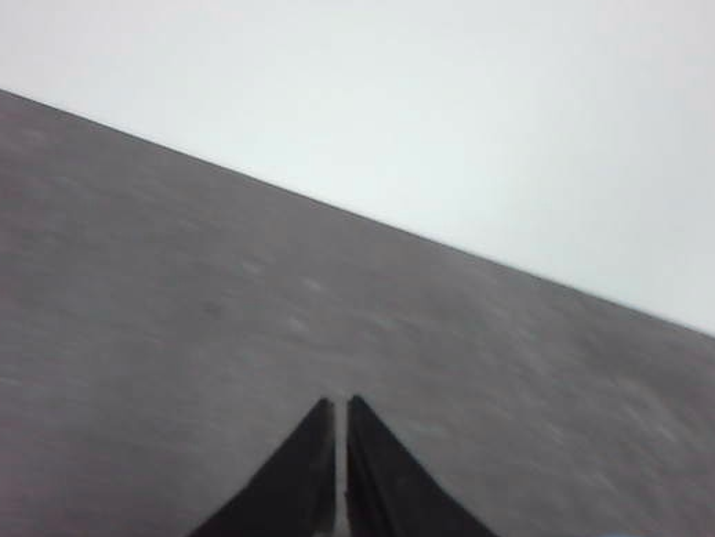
how far away is the spot at pixel (681, 496) from the camera in this shot
I need it in cm. Roughly is fine. Don't use digits. Answer: Sixty centimetres
how far away is the spot at pixel (703, 173) from the camera in this shot
I need it in cm. Roughly is fine. Don't use digits. Answer: Eighty-one centimetres
how far away is the spot at pixel (583, 430) from the camera in this shot
I need it in cm. Roughly is fine. Don't use digits. Answer: Sixty-two centimetres
how far away is the spot at pixel (641, 251) from the camera in this shot
I need it in cm. Roughly is fine. Don't use digits. Answer: Eighty-seven centimetres
